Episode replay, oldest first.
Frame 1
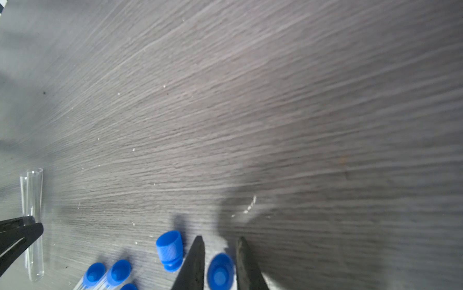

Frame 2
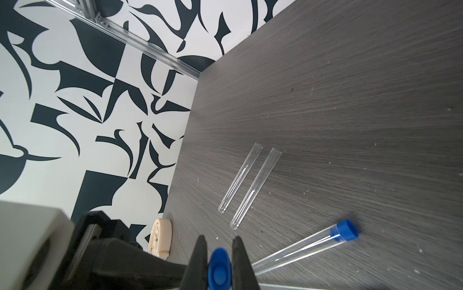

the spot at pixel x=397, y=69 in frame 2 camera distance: 17.4 cm.
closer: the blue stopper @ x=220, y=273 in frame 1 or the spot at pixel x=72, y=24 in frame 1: The blue stopper @ x=220, y=273 in frame 1.
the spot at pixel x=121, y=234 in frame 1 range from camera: 15.4 cm.
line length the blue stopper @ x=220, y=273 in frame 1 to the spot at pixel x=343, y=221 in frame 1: 6.4 cm.
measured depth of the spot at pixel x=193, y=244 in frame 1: 8.6 cm.
